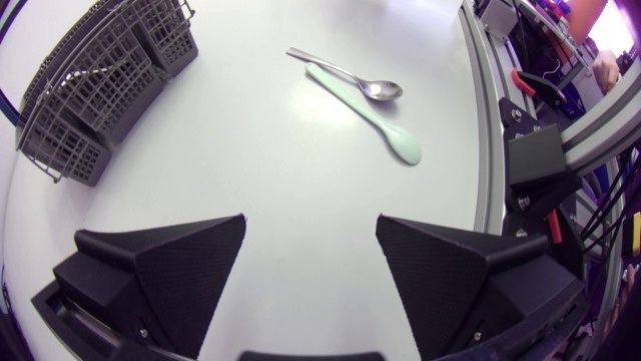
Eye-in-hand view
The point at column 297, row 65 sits 22 cm from the camera.
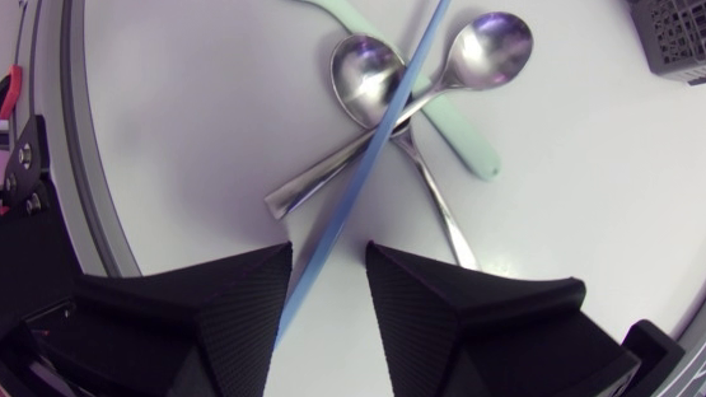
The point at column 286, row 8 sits 11 cm from the camera.
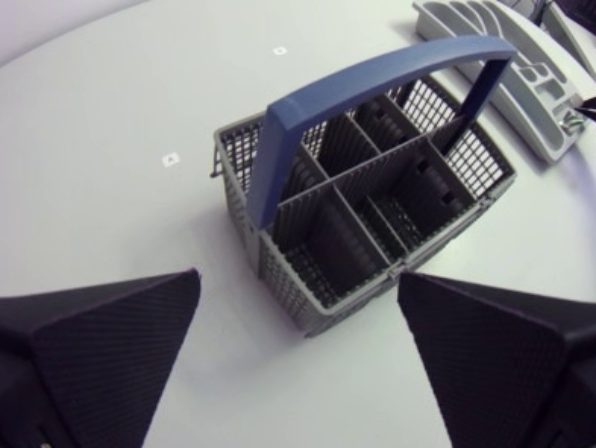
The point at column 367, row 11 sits 54 cm from the camera.
